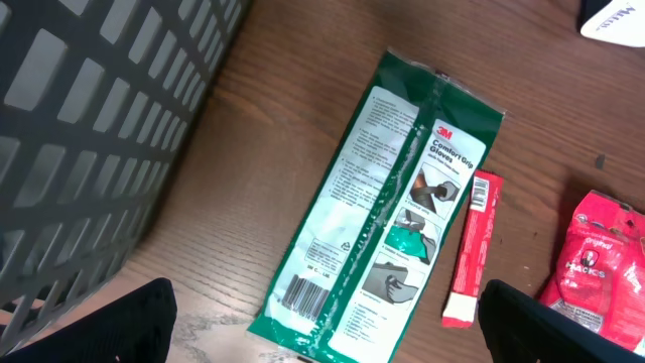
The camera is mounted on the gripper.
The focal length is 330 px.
lateral offset of the green packet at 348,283 from the gripper fingers?
A: 0.02 m left B: 0.02 m right
B

Tell the distance of the fingers tips to the barcode at 305,295.
A: 0.22 m B: 0.13 m C: 0.08 m
A

How far ahead, along the approach direction, is the green packet from the gripper fingers?
A: 0.08 m B: 0.16 m
B

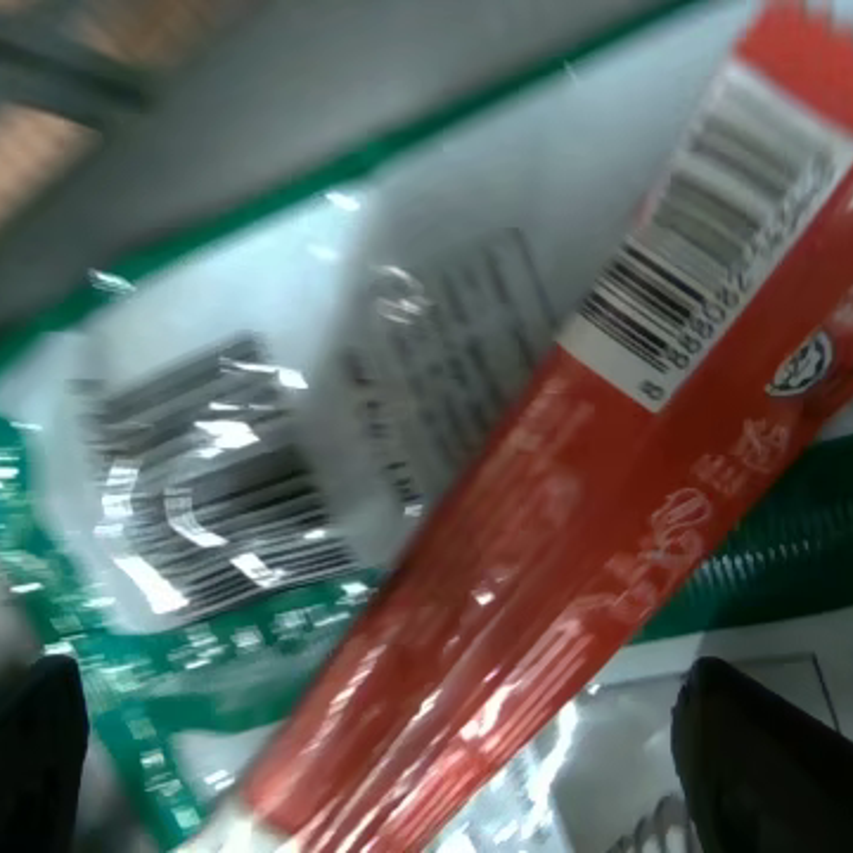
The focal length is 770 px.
lateral offset of the barcode at 759,164 from the gripper fingers?
A: 0.04 m left B: 0.04 m right
B

